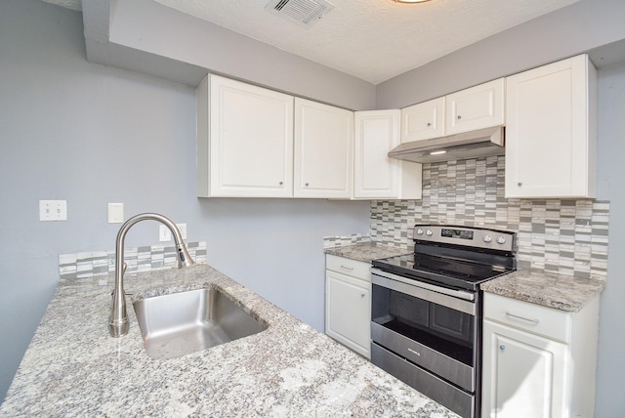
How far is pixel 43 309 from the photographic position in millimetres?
1459

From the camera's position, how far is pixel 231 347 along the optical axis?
33.2 inches

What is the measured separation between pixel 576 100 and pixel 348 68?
1.41 meters

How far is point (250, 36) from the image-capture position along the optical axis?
1784 millimetres

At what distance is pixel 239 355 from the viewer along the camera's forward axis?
0.80m

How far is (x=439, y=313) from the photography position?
1.69 m

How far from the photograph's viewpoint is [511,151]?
1.67m

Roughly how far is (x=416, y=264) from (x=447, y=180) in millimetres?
775

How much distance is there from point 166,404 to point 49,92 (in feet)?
5.55

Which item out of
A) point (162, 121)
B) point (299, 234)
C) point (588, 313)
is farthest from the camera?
point (299, 234)

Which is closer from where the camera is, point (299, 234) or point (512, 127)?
point (512, 127)

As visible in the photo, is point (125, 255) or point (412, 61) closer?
point (125, 255)

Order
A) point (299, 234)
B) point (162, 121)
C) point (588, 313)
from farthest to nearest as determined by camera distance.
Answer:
1. point (299, 234)
2. point (162, 121)
3. point (588, 313)

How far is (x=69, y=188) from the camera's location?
153 centimetres

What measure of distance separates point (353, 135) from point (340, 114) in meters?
0.20

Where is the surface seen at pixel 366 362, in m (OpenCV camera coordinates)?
(0.14, 0.41, 0.76)

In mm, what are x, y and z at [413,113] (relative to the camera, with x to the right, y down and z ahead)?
(763, -719, 2174)

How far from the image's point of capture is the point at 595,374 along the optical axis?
1546 mm

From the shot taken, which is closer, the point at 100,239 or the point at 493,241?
the point at 100,239

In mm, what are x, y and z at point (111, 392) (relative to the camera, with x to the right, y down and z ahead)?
(-446, 407, 639)

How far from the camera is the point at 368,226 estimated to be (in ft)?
9.46

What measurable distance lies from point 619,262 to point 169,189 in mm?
2554

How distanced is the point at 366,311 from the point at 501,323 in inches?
36.1
